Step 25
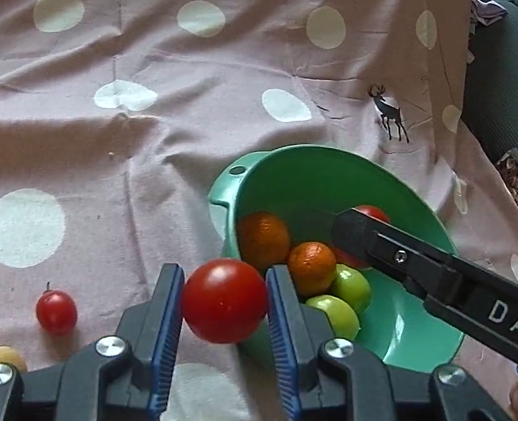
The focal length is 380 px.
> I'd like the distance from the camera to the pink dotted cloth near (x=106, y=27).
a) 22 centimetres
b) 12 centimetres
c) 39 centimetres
c
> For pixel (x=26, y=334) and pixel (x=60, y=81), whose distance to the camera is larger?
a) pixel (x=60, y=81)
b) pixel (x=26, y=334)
a
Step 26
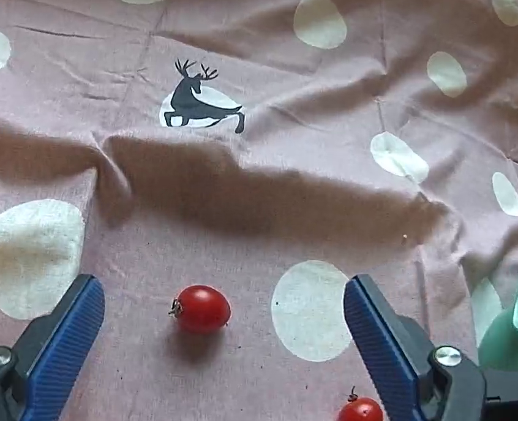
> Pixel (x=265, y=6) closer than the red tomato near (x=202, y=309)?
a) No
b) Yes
a
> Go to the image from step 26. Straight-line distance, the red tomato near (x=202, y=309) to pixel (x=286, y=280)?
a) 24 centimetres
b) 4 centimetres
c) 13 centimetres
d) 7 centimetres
d
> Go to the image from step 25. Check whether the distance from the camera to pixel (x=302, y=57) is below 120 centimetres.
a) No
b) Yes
b
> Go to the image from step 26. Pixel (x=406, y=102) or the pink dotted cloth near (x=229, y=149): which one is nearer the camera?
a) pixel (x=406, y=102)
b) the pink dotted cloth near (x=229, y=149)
b
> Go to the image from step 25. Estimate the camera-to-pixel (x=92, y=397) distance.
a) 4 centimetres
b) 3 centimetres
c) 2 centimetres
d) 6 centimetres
d
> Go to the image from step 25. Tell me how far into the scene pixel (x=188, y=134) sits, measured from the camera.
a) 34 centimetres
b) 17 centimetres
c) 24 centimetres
a
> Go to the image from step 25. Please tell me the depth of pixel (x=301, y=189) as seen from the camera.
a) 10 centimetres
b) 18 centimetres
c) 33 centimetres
c
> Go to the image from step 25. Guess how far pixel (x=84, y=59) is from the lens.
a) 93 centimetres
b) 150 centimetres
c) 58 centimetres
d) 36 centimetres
d
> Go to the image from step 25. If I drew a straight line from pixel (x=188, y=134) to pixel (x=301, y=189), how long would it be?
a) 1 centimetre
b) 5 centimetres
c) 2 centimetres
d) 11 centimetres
d
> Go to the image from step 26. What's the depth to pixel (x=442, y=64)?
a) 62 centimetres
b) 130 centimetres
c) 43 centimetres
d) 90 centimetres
c
